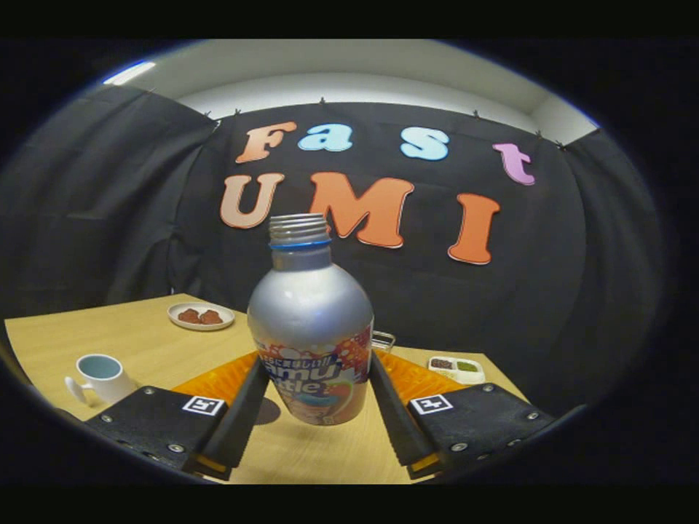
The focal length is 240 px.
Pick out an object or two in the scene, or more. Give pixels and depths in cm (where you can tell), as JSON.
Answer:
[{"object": "divided white dish", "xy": [457, 368]}, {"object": "small plate", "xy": [201, 316], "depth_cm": 62.5}, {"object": "white cup", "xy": [100, 377]}, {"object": "wooden worktop", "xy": [145, 342], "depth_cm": 37.1}, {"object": "bottle", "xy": [311, 327], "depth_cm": 9.9}]

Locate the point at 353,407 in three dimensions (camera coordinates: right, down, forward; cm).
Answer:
(0.8, 11.4, 13.2)

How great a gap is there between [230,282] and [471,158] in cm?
116.3

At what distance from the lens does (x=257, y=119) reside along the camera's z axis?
34.78 inches

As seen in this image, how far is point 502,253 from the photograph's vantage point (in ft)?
2.338

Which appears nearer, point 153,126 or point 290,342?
point 290,342

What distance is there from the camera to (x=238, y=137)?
90.5cm

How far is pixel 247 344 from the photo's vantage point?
54.5 cm

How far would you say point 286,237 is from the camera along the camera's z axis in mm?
105

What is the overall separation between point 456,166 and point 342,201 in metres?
0.468

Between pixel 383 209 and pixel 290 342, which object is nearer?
pixel 290 342

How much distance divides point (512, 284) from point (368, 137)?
0.826 metres

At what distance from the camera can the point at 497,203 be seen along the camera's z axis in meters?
0.711

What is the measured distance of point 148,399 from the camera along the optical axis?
49mm

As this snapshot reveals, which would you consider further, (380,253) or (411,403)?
(380,253)

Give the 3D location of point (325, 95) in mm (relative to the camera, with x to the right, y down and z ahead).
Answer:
(-71, -927, 848)

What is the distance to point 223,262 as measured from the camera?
932 mm

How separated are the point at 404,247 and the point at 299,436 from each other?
0.683 meters
